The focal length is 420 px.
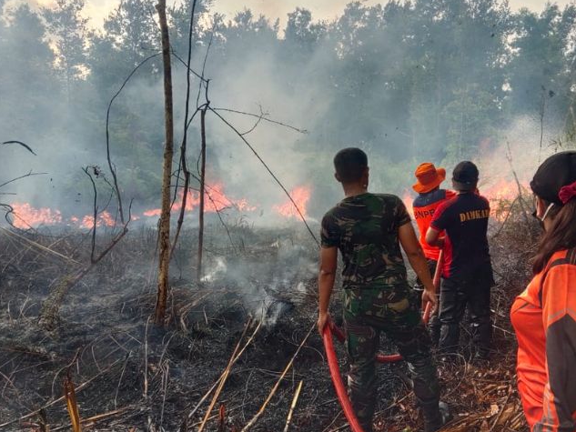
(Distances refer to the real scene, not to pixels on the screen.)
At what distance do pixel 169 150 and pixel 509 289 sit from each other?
15.3 feet

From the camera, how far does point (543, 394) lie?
150 centimetres

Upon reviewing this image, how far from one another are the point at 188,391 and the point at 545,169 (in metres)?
3.72

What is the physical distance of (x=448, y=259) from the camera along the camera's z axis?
4.46m

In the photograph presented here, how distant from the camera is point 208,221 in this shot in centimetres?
1672

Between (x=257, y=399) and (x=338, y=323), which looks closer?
(x=257, y=399)

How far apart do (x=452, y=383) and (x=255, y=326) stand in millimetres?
2386

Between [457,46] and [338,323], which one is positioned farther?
[457,46]

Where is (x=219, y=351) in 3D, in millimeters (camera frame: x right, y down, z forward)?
(-779, 1564, 4884)

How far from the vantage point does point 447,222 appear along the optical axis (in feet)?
14.1

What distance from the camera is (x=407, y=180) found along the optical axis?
27.4m

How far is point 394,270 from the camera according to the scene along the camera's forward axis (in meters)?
3.15

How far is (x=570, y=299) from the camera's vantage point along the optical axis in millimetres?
1361

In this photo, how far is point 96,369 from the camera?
4521mm

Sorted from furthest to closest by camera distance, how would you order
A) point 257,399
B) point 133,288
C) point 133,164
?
point 133,164, point 133,288, point 257,399

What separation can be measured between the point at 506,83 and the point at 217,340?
3577cm

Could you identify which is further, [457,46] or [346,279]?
[457,46]

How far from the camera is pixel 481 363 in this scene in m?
4.31

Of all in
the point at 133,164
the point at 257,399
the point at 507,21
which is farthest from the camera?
the point at 507,21

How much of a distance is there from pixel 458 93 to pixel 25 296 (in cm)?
3231

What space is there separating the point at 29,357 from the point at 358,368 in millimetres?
3649

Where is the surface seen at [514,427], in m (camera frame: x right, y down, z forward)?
(1.70, 1.60, 3.04)

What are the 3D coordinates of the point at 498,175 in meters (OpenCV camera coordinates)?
(10.58, -2.06, 20.44)
